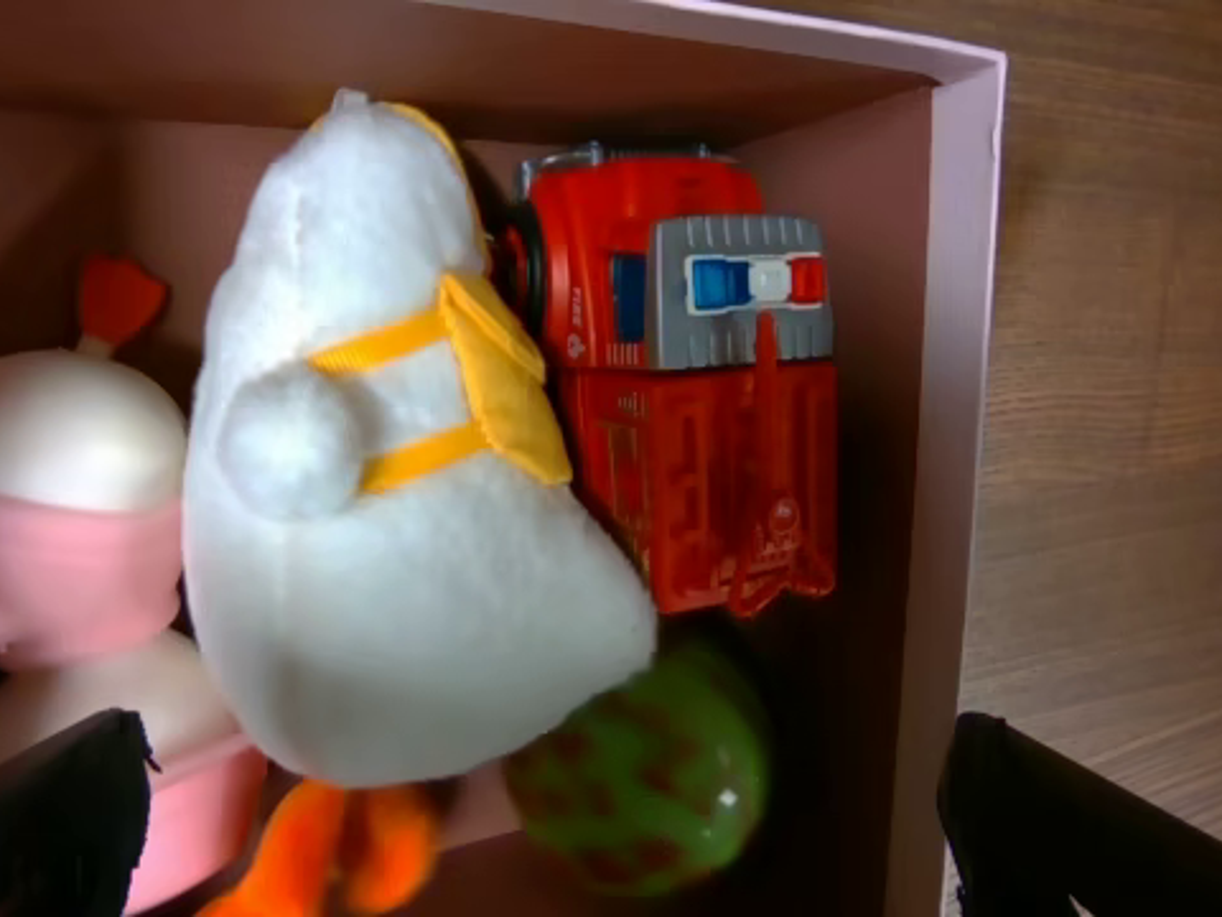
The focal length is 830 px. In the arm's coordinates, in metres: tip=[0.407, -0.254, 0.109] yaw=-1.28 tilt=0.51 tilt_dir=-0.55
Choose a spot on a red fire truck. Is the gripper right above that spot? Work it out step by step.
Red fire truck: at (663, 281)
Spot straight below the gripper: (433, 629)
Offset right in the picture: about 0.044 m
Offset up in the picture: about 0.060 m
Picture right, in the arm's axes = (cos(yaw), sin(yaw)) = (cos(-1.28), sin(-1.28)) = (0.287, -0.958)
Picture up, in the arm's axes = (-sin(yaw), cos(yaw)) = (0.958, 0.287)
Move = offset right * picture right + offset up * picture up = 0.044 * (0.287, -0.958) + 0.060 * (0.958, 0.287) = (0.070, -0.025) m
Goal = tip + move = (0.407, -0.254) + (0.070, -0.025) = (0.477, -0.279) m
Length of the move = sqrt(0.070^2 + (-0.025)^2) = 0.074 m
Lined up (within 0.02 m)? 0.074 >= 0.02, so no
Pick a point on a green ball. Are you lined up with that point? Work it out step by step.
Green ball: at (640, 785)
Spot straight below the gripper: (433, 629)
Offset right in the picture: about 0.048 m
Offset up in the picture: about -0.044 m
Picture right, in the arm's axes = (cos(yaw), sin(yaw)) = (cos(-1.28), sin(-1.28)) = (0.287, -0.958)
Picture up, in the arm's axes = (-sin(yaw), cos(yaw)) = (0.958, 0.287)
Move = offset right * picture right + offset up * picture up = 0.048 * (0.287, -0.958) + (-0.044) * (0.958, 0.287) = (-0.028, -0.059) m
Goal = tip + move = (0.407, -0.254) + (-0.028, -0.059) = (0.379, -0.313) m
Length of the move = sqrt((-0.028)^2 + (-0.059)^2) = 0.065 m
Lined up (within 0.02 m)? 0.065 >= 0.02, so no
